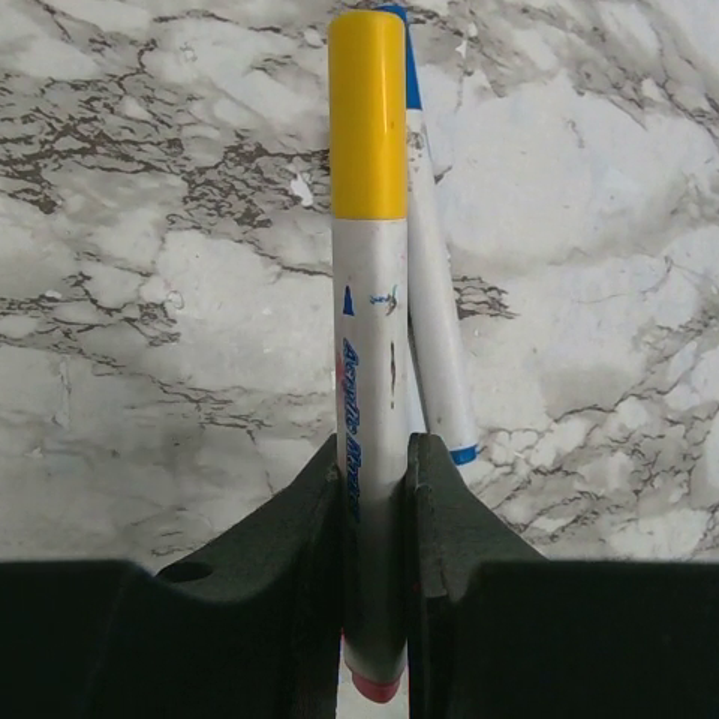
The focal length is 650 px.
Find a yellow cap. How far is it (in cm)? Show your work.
Location: (366, 33)
Opposite edges: (329, 115), (404, 114)
Size in the image = sqrt((404 - 329)^2 + (115 - 114)^2) = 75 px
Actual size ≈ 1.0 cm
Distance = focal length * actual size / size in the image = 650 * 1.0 / 75 = 8.7 cm
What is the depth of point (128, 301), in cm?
16.5
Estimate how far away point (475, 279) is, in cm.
23.1
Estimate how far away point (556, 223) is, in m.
0.26
